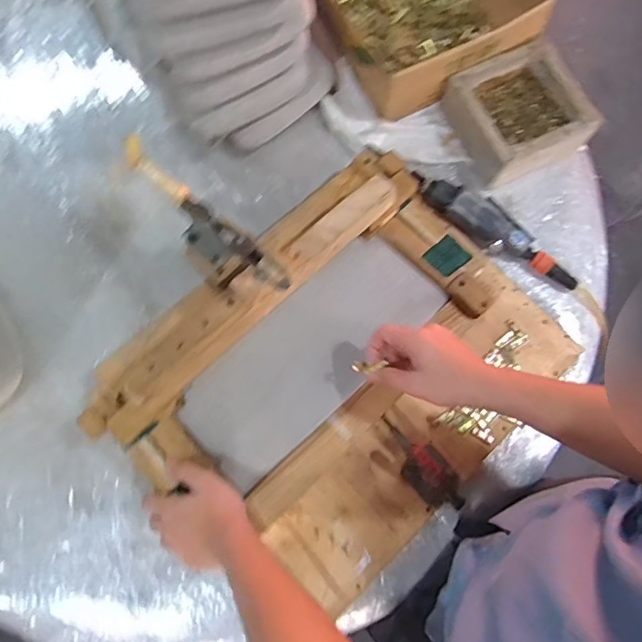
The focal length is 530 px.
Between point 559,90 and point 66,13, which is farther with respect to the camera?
point 66,13

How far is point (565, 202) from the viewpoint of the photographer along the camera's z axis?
2.614 feet

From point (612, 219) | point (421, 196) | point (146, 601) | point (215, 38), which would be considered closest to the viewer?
point (215, 38)

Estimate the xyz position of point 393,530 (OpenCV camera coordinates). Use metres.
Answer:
(0.093, 0.268, 0.667)

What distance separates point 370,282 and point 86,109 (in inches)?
20.83

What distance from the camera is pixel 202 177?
823 millimetres

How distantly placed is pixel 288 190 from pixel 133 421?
1.306 ft

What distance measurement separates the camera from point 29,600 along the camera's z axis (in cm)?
67.0

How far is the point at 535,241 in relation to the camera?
0.762 meters

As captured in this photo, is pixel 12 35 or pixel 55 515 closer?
pixel 55 515

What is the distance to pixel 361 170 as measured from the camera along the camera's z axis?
0.735 metres

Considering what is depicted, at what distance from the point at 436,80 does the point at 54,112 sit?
589 mm

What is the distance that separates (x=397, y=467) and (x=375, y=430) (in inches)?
2.22

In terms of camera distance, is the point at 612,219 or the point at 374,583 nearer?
the point at 374,583

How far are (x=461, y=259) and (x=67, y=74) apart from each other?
2.240ft

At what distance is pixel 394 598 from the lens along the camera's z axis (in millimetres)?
683

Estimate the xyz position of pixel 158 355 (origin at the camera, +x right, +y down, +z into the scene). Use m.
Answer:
(-0.185, 0.039, 0.606)

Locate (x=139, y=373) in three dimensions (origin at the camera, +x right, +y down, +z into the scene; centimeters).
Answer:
(-20.5, 5.9, 60.0)

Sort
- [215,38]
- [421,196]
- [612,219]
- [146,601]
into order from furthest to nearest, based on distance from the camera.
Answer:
1. [612,219]
2. [421,196]
3. [146,601]
4. [215,38]

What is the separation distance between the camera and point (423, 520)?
0.670 metres

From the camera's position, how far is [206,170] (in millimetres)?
829

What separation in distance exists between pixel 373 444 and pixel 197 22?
0.543 m

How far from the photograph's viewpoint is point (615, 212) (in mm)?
1599
